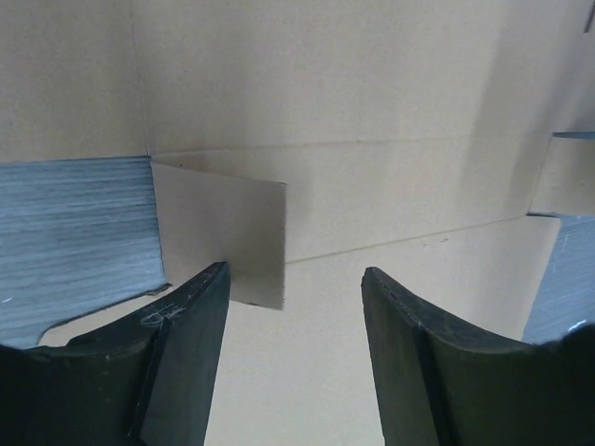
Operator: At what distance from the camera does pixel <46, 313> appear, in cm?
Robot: 15.1 cm.
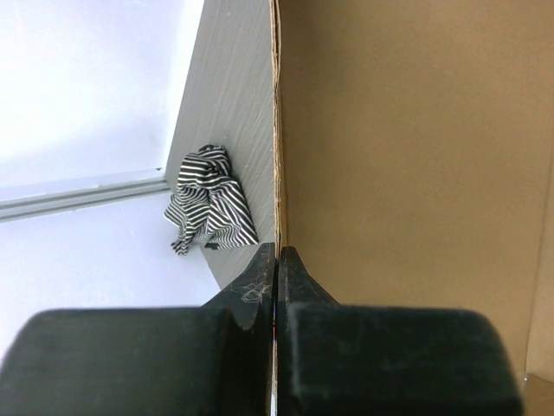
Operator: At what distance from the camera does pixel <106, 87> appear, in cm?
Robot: 57.4 cm.
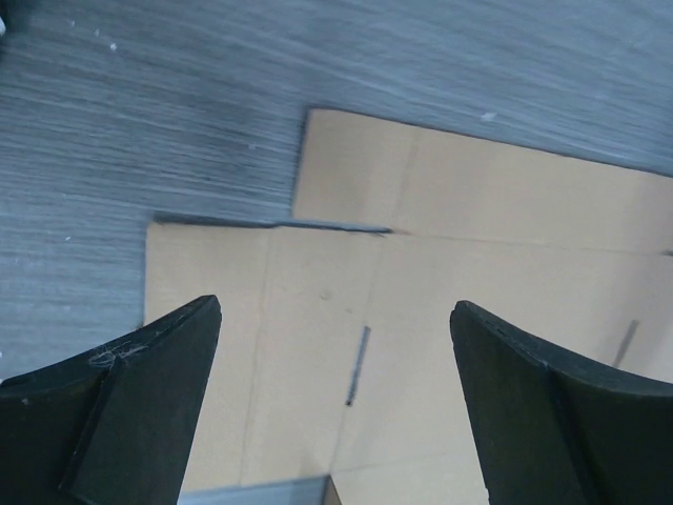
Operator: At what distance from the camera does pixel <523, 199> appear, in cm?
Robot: 25.7 cm.
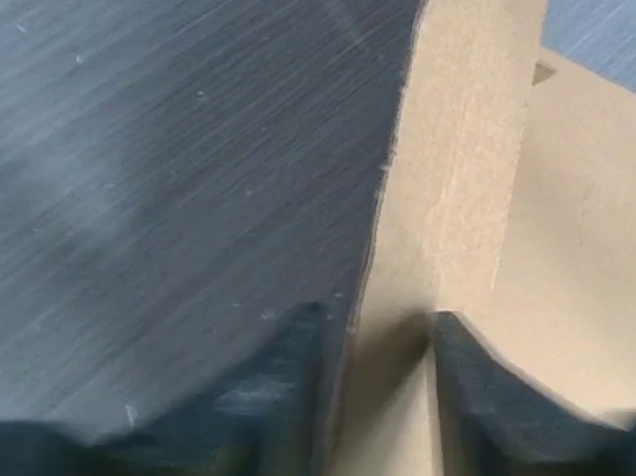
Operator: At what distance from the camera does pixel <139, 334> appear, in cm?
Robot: 30.7 cm.
